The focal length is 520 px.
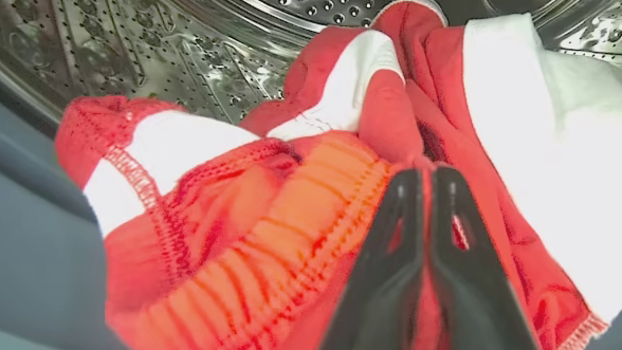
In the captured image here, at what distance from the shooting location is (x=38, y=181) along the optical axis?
0.200 meters

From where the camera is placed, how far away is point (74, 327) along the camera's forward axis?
0.188 metres

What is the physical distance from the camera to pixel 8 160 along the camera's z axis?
0.634 feet

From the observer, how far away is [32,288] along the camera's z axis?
0.606ft

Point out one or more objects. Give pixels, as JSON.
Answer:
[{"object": "clothes", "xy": [548, 146]}]

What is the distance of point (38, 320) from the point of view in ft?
0.596

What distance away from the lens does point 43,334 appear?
181mm

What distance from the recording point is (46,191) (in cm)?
20.1
